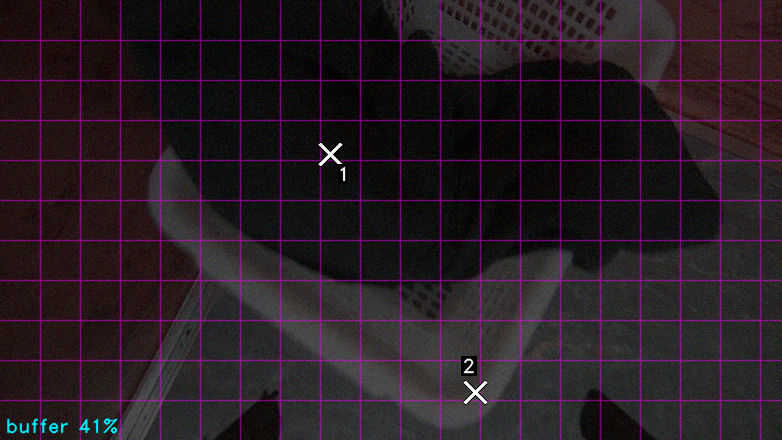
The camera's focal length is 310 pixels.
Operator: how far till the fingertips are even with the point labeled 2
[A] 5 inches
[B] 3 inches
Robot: [B]
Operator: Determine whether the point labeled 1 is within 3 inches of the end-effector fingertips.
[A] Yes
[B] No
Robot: [B]
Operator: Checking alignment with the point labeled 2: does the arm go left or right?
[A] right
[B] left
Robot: [A]
